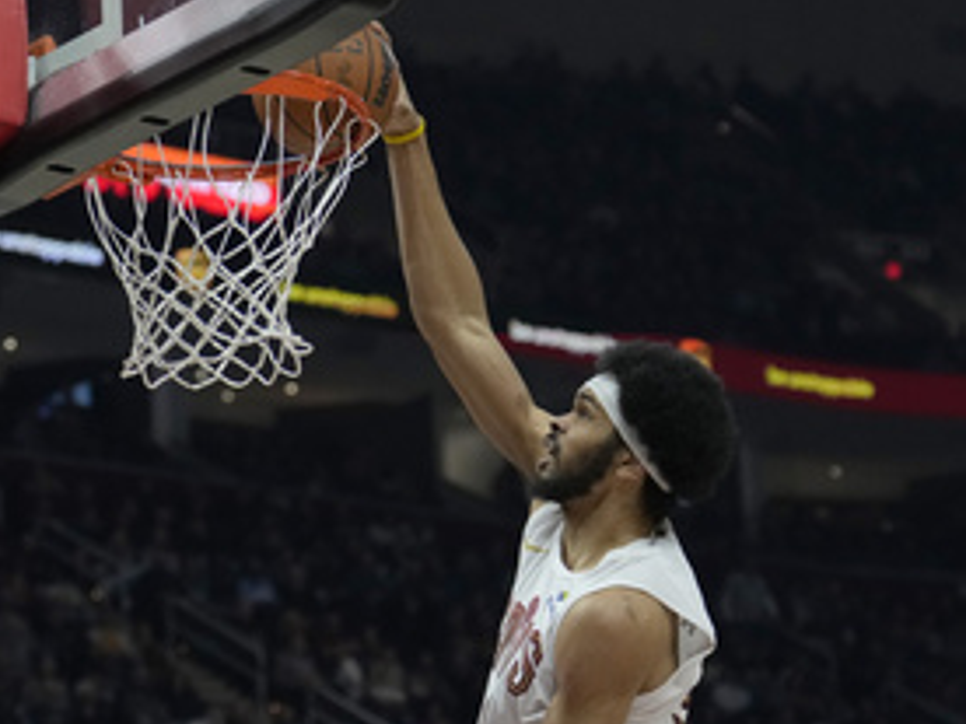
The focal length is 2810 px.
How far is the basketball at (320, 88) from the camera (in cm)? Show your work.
Edge pixels: (268, 134), (396, 62)
Actual span ≈ 31.7 cm
Span in the image = sqrt((396 - 268)^2 + (134 - 62)^2) = 147 px
Depth = focal length * actual span / span in the image = 2810 * 31.7 / 147 = 606.0 cm
